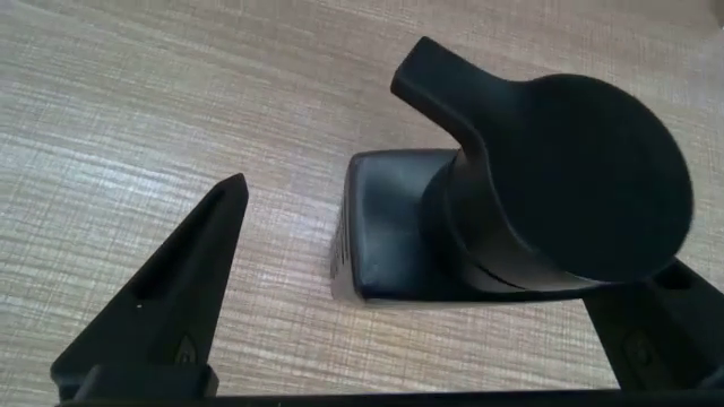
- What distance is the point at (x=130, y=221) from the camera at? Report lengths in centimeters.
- 16.8 cm.
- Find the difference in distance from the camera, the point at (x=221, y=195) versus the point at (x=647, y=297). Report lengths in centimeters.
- 3.0 cm.
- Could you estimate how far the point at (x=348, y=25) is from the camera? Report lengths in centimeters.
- 20.7 cm.
